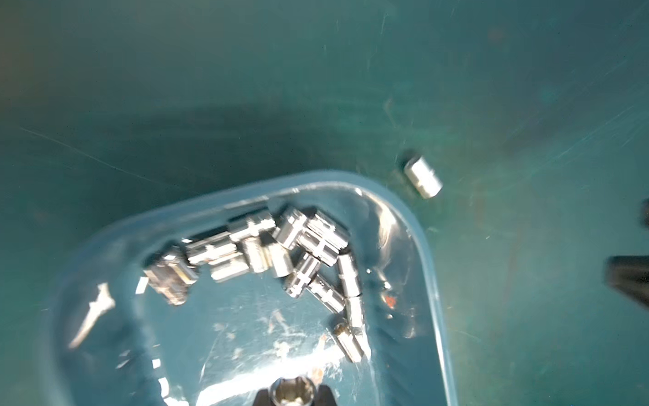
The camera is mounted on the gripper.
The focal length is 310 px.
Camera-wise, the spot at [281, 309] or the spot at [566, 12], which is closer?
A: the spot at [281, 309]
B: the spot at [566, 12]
A
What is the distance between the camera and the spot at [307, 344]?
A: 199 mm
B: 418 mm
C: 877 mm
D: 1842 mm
A
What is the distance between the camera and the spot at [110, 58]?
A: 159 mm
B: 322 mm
A
